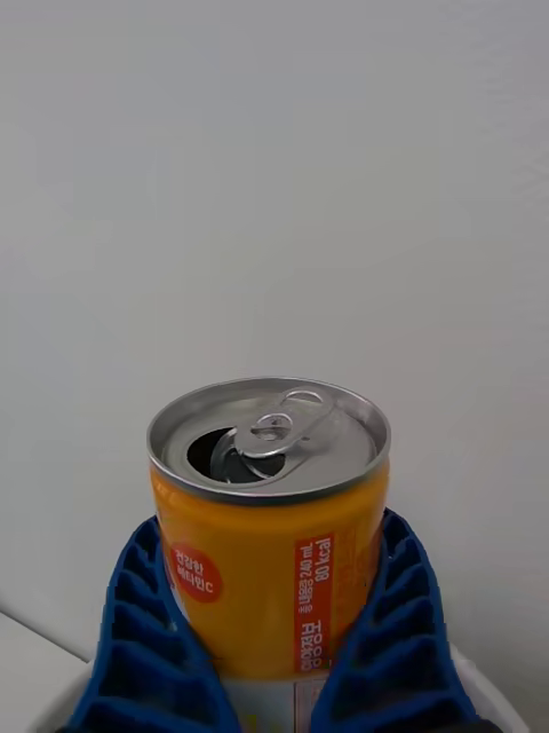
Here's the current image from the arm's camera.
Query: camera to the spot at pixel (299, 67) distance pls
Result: Roughly 20.2cm.
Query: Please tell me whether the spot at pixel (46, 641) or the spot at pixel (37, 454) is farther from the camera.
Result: I'd go with the spot at pixel (46, 641).
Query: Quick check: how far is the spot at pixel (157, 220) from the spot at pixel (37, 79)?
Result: 11.8cm
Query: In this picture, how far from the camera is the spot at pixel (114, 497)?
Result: 36.3cm from the camera.
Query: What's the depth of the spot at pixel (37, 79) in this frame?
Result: Maybe 27.0cm.
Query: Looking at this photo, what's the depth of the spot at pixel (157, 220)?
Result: The spot at pixel (157, 220) sits about 26.1cm away.
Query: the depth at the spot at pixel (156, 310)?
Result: Close to 28.2cm.
